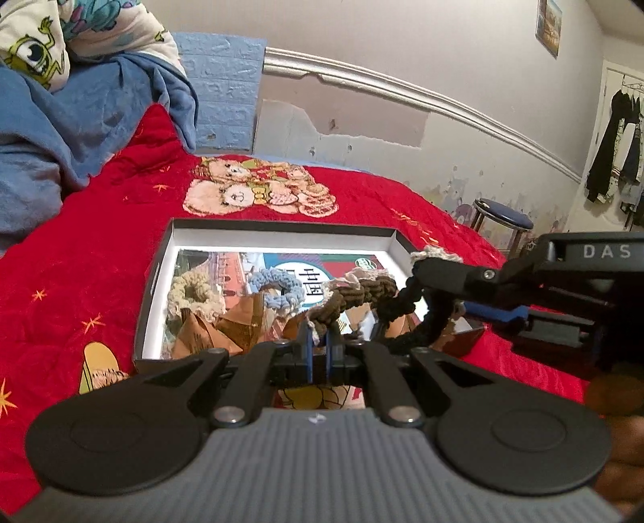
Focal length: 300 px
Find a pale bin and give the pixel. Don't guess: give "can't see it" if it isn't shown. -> can't see it
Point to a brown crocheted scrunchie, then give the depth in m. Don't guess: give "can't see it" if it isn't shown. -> [353, 298], 0.14m
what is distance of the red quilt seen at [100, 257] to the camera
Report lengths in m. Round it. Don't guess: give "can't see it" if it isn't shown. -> 0.29m
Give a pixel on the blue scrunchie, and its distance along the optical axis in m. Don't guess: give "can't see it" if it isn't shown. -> [278, 282], 0.32m
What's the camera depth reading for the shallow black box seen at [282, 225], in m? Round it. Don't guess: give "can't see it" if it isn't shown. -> 0.39m
